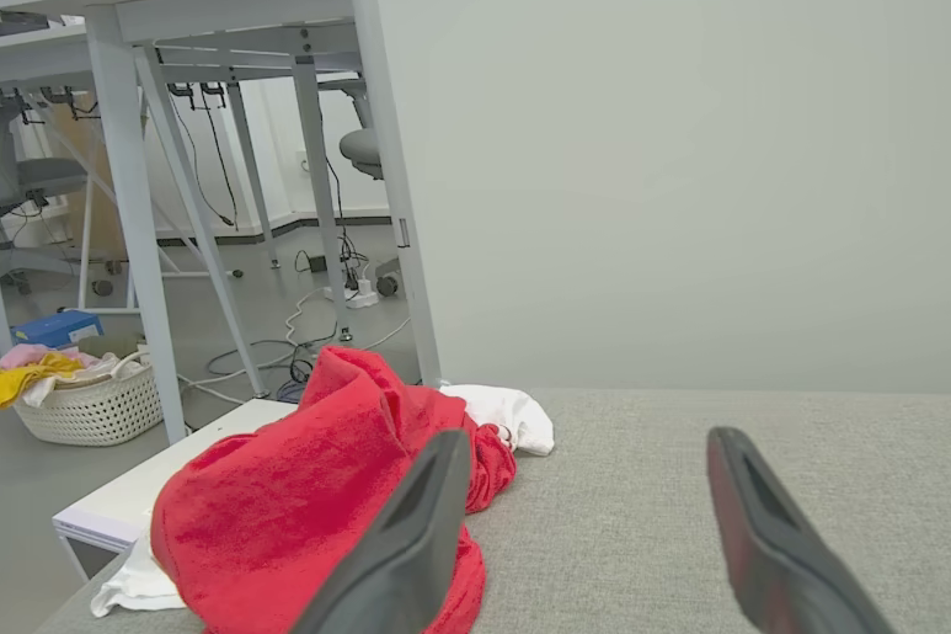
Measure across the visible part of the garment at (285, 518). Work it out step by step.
True size ≈ 17.2 cm
Edges: (182, 597), (447, 396)
Size in pixels = √((447 − 182)² + (597 − 396)²) = 333 px
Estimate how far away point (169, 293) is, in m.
2.329
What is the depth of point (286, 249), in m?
2.846
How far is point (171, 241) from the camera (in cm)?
275.0
